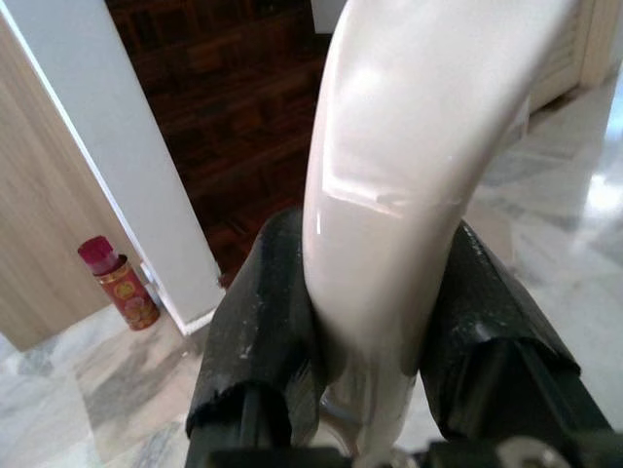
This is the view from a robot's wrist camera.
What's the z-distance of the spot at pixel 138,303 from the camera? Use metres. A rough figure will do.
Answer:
1.16m
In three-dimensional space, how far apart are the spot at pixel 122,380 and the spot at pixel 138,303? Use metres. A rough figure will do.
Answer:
0.21m
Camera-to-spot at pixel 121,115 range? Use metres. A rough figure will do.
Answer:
0.80m
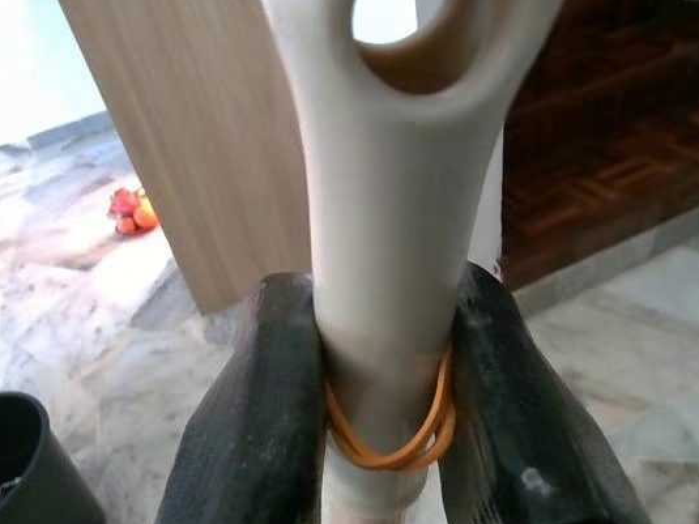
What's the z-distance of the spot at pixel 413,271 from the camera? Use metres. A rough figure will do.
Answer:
0.07m
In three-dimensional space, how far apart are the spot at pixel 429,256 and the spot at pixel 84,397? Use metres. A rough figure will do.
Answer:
1.35m
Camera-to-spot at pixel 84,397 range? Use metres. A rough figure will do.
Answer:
1.22m
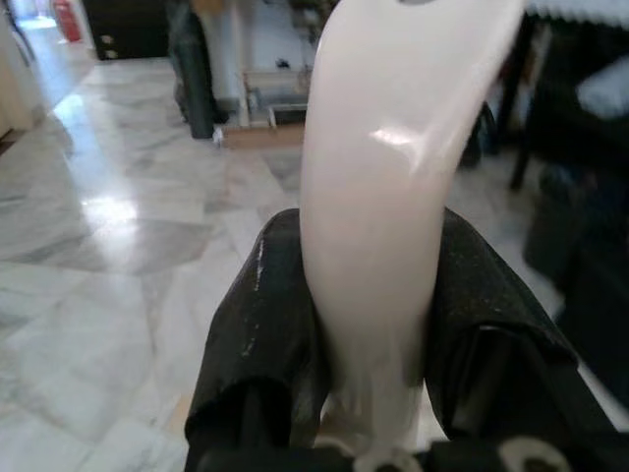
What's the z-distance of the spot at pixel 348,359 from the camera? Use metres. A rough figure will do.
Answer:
0.07m
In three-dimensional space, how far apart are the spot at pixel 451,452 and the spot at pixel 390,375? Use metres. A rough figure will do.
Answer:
0.02m
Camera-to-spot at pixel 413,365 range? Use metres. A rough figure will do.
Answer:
0.07m
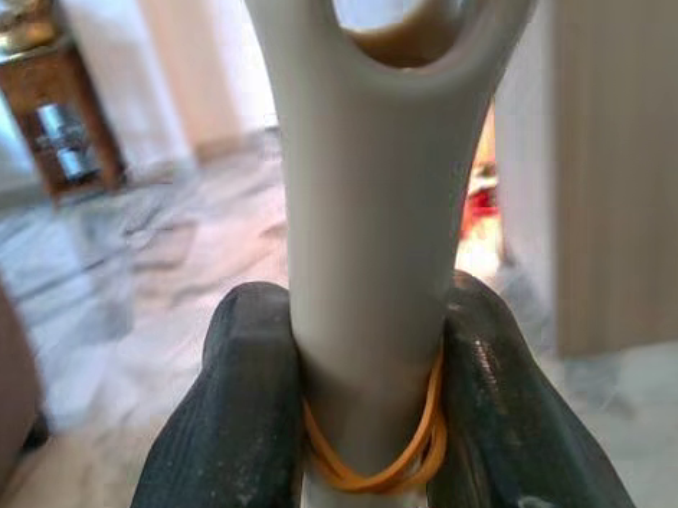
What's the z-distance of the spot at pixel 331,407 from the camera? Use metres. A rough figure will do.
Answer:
0.08m
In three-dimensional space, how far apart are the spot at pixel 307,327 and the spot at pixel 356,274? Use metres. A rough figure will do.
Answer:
0.01m
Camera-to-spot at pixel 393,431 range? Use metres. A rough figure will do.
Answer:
0.08m
